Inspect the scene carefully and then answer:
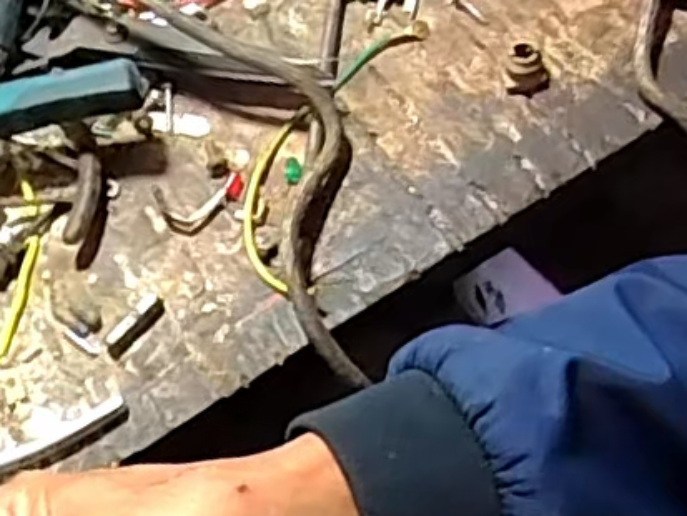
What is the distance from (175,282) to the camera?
348 mm

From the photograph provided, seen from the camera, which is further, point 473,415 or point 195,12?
point 195,12

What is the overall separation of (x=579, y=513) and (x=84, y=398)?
16.8 centimetres

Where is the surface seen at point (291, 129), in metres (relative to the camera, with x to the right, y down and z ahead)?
(-0.020, -0.049, 0.375)

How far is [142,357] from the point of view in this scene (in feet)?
1.102

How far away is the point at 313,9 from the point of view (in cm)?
40.7

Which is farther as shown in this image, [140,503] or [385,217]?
[385,217]

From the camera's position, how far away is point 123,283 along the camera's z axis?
35.2 centimetres

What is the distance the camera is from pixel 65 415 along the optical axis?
327mm

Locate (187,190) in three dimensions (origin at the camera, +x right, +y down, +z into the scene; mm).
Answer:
(-58, -25, 368)

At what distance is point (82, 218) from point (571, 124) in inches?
7.20

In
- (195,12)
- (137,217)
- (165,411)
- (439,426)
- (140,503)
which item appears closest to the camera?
(140,503)

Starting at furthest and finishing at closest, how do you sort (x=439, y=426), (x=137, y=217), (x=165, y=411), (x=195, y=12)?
(x=195, y=12) > (x=137, y=217) > (x=165, y=411) > (x=439, y=426)

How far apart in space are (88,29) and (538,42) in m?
0.179

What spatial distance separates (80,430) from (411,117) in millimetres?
166

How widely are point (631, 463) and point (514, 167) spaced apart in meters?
0.114

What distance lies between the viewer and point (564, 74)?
1.224 ft

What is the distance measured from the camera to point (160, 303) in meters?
0.343

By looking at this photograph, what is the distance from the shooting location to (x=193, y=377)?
33.0 centimetres

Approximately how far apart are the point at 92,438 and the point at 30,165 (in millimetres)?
119

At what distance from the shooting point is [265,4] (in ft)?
1.345

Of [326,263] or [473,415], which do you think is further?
[326,263]

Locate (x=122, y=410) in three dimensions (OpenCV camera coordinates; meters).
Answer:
(-0.073, 0.051, 0.324)
